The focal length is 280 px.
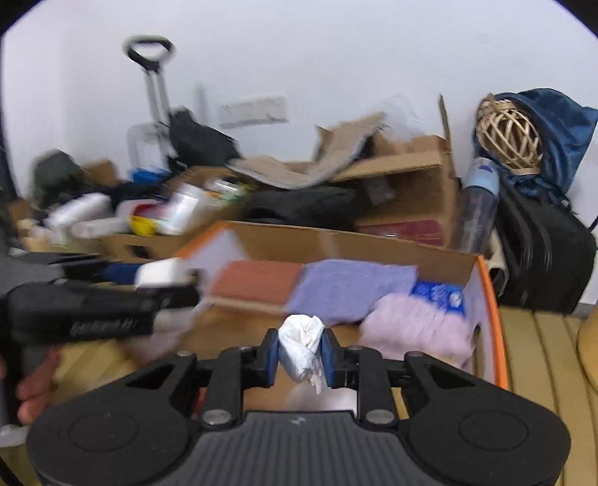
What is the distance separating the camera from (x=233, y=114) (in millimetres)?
844

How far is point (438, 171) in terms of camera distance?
1.306 feet

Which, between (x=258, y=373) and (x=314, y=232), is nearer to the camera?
(x=258, y=373)

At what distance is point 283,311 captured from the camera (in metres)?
0.29

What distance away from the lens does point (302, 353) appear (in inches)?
5.14

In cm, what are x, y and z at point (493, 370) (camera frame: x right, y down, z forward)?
(13.8, 7.2, 15.5)

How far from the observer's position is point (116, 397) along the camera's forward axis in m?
0.06

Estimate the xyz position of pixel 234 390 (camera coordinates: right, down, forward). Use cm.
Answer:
(-1.8, 3.2, 6.9)

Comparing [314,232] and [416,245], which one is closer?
[416,245]

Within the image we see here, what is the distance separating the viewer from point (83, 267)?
6.67 inches

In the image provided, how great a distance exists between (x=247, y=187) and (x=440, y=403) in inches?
21.07

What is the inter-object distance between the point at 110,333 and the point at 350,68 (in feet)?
2.79

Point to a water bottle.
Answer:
(480,202)

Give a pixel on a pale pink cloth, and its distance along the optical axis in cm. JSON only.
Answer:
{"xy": [415, 325], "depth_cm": 22.3}

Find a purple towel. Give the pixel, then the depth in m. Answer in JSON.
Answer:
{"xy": [351, 288], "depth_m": 0.283}

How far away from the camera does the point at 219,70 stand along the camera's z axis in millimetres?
753

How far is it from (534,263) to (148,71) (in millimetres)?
978

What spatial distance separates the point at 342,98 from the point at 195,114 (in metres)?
0.55

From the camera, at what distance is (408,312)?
9.24 inches

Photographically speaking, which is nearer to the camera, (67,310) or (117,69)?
(67,310)

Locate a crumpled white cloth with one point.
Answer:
(301, 349)
